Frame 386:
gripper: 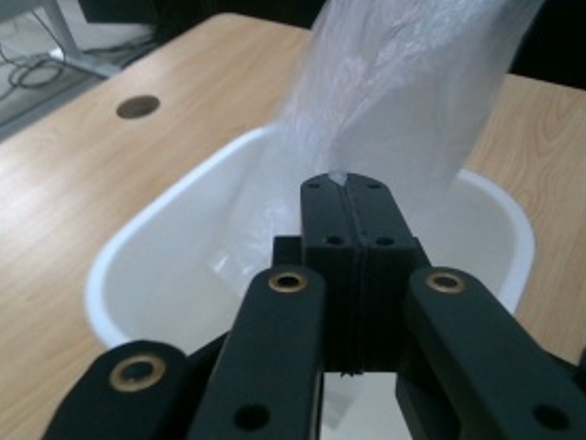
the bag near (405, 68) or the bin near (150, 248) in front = bag
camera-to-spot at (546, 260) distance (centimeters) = 32.9
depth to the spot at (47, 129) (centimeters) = 51.1
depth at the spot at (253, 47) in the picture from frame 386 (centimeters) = 60.9
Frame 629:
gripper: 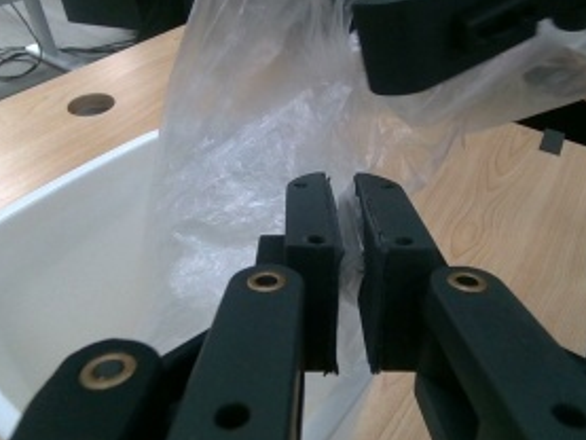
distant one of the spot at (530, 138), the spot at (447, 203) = spot at (530, 138)
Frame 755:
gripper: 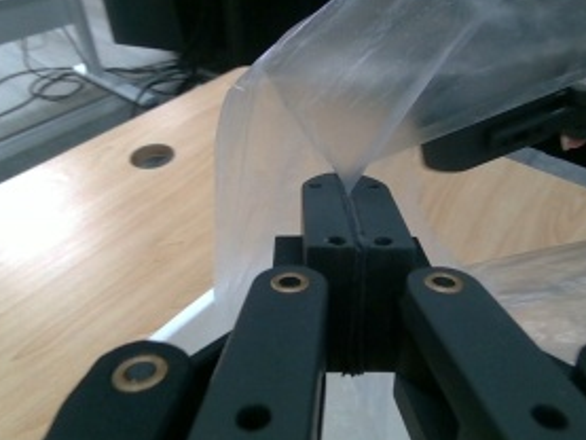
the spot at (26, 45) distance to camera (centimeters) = 227.1
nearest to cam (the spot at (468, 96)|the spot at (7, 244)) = spot at (468, 96)
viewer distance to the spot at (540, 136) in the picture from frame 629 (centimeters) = 48.1
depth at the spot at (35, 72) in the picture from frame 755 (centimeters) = 208.7
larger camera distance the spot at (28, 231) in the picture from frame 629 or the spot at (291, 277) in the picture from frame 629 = spot at (28, 231) in the picture from frame 629
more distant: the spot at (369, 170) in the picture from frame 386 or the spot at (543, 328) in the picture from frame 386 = spot at (543, 328) in the picture from frame 386
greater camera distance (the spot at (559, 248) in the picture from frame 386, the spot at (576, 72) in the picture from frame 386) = spot at (576, 72) in the picture from frame 386
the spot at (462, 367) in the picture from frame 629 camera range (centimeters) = 5.9
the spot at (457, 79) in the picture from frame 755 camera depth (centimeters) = 13.3
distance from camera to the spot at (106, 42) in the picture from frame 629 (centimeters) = 202.0
